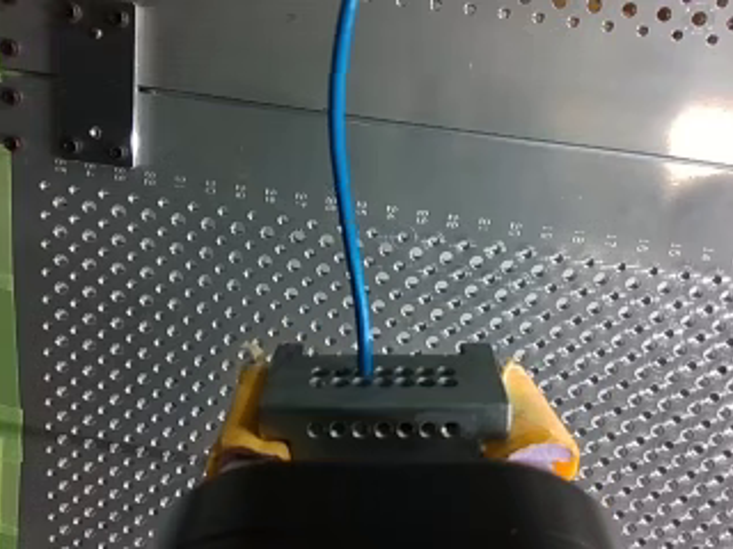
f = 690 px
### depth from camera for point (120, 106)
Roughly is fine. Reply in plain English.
Roughly 44 cm.

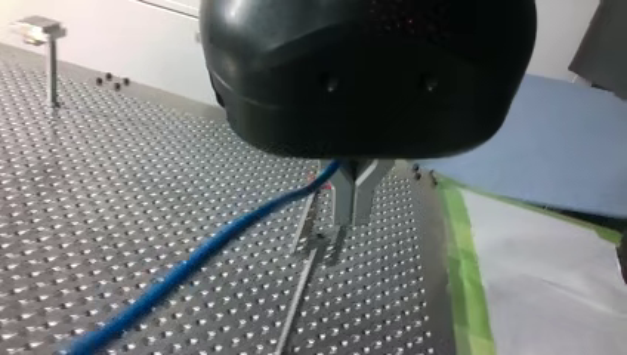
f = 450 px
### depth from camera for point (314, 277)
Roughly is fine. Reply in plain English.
Roughly 45 cm.

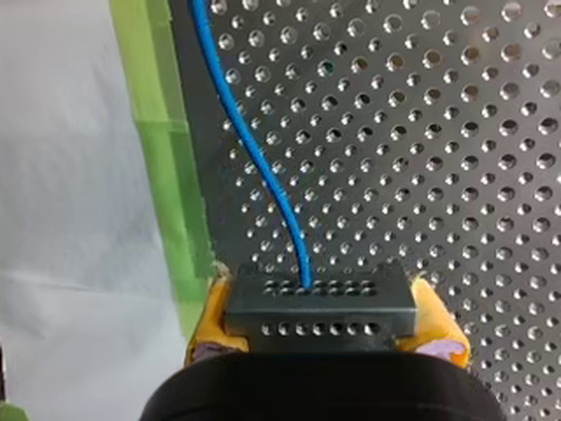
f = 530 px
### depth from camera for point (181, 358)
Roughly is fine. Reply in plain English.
Roughly 47 cm.

